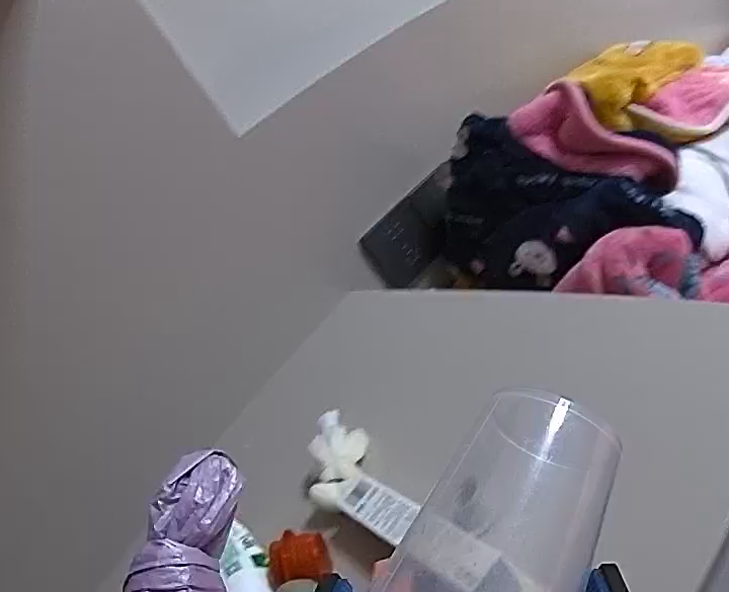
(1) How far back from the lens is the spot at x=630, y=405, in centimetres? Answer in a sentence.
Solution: I'd say 33.7 cm.
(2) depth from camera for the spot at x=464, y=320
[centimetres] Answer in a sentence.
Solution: It's about 52.0 cm away.
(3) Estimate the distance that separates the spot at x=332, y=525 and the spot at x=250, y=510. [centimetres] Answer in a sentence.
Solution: I get 10.8 cm.
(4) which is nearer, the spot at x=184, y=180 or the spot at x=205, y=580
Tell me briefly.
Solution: The spot at x=205, y=580.
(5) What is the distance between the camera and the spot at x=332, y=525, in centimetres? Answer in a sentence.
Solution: It's about 40.8 cm away.
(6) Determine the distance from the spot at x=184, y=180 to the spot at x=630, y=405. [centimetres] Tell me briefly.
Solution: Just about 46.1 cm.
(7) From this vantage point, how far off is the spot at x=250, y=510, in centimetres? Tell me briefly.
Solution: 48.5 cm.
